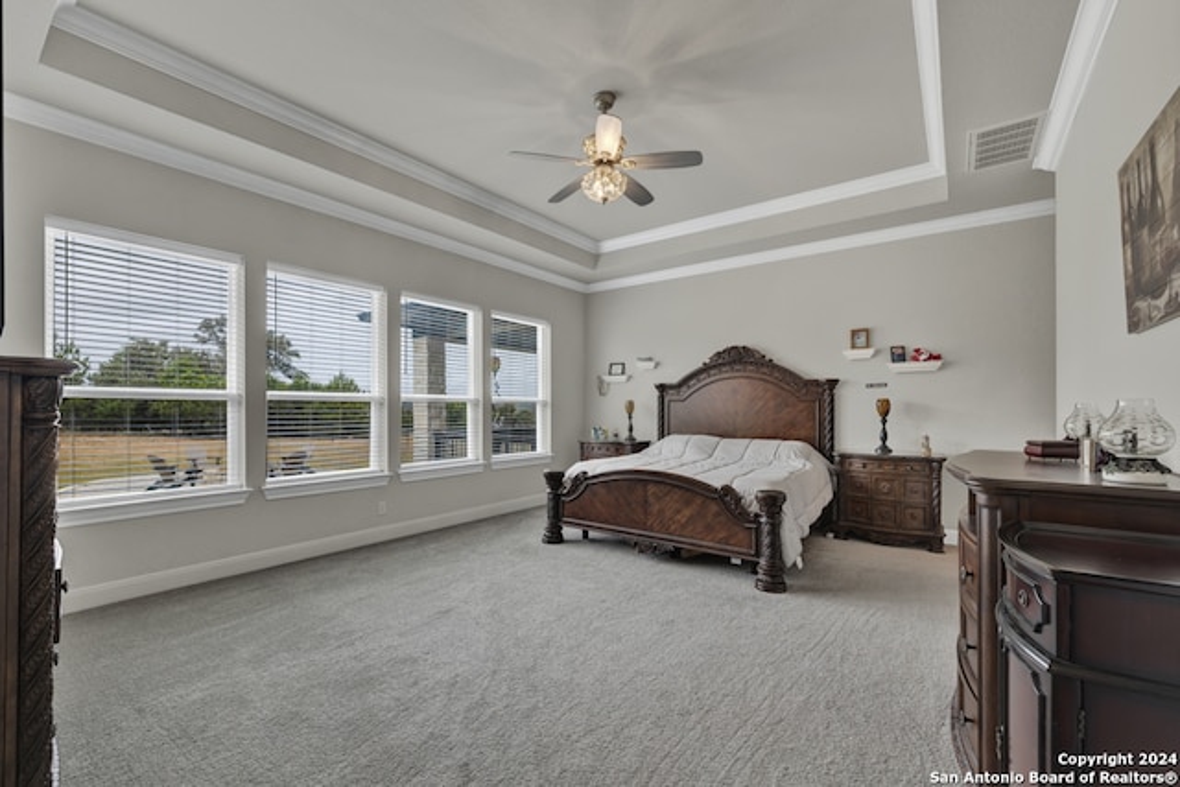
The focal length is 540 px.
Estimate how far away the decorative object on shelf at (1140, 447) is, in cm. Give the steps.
Opposite edges: (1135, 400), (1135, 484)
Actual size ≈ 22.9 cm
Size in the image = 484 − 400 = 84 px
Distance = focal length × actual size / size in the image = 540 × 22.9 / 84 = 147.2 cm
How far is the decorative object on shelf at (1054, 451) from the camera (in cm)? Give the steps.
Opposite edges: (1023, 450), (1079, 450)
Actual size ≈ 21.7 cm
Size in the image = 1079 − 1023 = 56 px
Distance = focal length × actual size / size in the image = 540 × 21.7 / 56 = 209.2 cm
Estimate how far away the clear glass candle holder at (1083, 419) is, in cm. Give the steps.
Opposite edges: (1063, 421), (1104, 421)
Actual size ≈ 15.0 cm
Size in the image = 1104 − 1063 = 41 px
Distance = focal length × actual size / size in the image = 540 × 15.0 / 41 = 197.6 cm
